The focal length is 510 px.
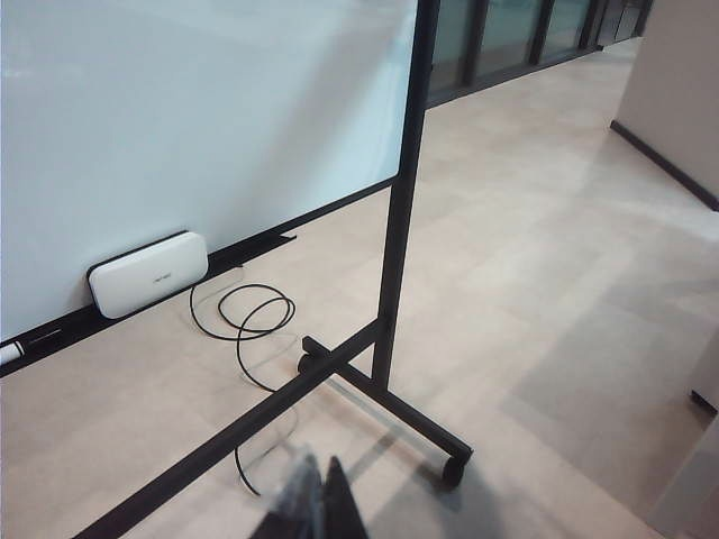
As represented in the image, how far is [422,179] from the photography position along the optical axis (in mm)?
2533

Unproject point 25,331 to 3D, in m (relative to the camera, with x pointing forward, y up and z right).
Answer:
(0.504, -0.060, -0.339)

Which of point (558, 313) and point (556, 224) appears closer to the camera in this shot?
point (558, 313)

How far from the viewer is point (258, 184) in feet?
2.164

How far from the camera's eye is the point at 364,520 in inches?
42.65

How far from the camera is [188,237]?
0.588 m

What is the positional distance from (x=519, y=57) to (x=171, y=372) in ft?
12.524

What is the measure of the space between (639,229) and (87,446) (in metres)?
2.179

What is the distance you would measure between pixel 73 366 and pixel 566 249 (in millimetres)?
1757

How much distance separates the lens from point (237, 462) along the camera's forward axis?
3.830ft

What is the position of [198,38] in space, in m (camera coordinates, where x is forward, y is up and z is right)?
(0.515, 0.234, -0.172)

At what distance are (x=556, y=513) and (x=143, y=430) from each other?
97.1 cm

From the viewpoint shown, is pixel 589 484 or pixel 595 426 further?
pixel 595 426

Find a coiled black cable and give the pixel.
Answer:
(248, 320)

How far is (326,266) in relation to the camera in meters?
1.849

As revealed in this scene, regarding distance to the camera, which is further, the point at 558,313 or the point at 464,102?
the point at 464,102

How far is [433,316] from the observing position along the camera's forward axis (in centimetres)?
165.1

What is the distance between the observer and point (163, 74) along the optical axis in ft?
1.649
